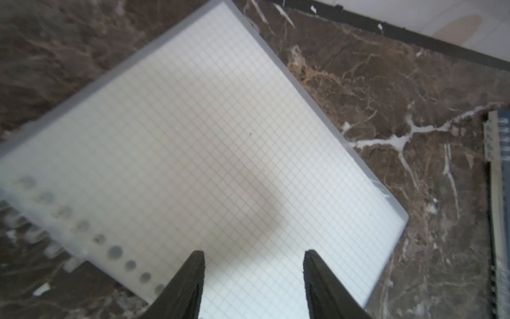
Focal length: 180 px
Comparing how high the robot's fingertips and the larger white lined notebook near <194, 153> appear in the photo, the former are lower.
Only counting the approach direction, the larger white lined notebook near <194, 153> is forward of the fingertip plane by 3.7 centimetres.
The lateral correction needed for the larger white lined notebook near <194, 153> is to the left.
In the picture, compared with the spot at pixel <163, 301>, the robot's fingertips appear higher.
